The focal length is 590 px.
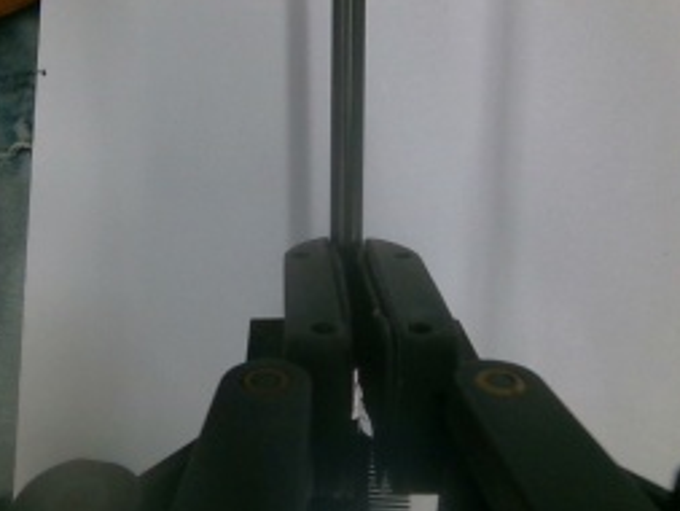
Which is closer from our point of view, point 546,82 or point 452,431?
point 452,431

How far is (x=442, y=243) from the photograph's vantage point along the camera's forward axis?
0.531 ft

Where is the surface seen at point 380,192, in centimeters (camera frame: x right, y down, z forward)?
(1.1, -1.8, 16.4)

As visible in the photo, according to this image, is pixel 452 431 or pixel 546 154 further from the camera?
pixel 546 154

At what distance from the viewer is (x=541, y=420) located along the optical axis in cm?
6.5

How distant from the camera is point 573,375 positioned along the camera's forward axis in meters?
0.159

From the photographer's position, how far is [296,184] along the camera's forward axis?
0.542 ft

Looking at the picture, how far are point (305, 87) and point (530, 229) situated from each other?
2.90 inches

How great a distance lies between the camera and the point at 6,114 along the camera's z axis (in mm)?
258

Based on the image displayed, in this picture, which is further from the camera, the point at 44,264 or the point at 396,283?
the point at 44,264

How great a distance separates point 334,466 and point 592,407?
10.2 centimetres

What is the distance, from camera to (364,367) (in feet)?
0.292

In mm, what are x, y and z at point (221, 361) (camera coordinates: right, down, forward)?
(-34, 30, 166)

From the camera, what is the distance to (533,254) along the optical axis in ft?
0.525

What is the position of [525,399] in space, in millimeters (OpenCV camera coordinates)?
(21, 17, 70)

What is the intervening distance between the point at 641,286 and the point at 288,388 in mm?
123

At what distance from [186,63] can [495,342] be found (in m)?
0.118

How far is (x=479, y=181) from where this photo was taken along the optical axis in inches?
6.37

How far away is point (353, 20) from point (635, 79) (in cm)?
8.4

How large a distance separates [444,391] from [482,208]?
94 mm

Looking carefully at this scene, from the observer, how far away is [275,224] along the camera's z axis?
0.543 feet
